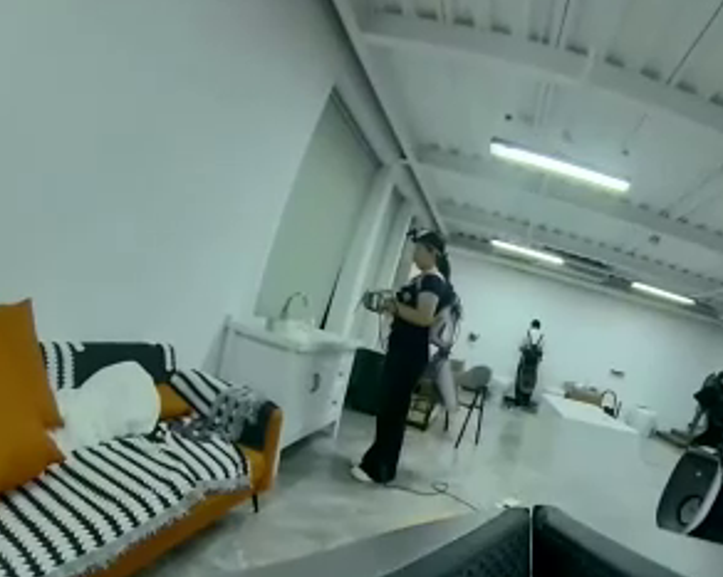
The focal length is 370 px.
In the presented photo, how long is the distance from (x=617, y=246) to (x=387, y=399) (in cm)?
380.8

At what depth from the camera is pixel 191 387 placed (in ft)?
6.050

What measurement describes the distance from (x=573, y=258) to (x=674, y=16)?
3413mm

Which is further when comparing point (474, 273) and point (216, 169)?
point (474, 273)

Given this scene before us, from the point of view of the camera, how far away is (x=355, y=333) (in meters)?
4.473

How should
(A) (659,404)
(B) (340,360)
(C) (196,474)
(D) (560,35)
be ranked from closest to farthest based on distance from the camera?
1. (C) (196,474)
2. (D) (560,35)
3. (B) (340,360)
4. (A) (659,404)

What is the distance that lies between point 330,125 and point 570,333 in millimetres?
3655

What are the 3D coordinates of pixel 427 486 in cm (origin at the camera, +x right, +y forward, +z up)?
(36.6, 238.1, -135.2)

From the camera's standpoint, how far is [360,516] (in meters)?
1.892

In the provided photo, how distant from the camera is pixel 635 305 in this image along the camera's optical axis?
396.9 centimetres

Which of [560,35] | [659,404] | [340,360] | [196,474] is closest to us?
[196,474]

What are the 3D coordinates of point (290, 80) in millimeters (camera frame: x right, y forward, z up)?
(-491, 2294, 1235)

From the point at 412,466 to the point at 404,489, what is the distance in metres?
0.433

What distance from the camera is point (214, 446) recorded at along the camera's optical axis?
5.123ft

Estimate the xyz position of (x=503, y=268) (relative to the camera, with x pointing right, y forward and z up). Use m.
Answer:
(1.822, 4.716, 0.288)

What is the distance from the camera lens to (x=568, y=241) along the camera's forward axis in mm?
4284

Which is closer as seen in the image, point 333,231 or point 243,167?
point 243,167

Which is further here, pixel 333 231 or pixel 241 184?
pixel 333 231

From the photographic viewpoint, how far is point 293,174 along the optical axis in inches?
104.61

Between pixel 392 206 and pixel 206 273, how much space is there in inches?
121.42

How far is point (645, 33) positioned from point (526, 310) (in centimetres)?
360.7

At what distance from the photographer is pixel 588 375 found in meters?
4.108

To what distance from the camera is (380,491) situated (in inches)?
87.61
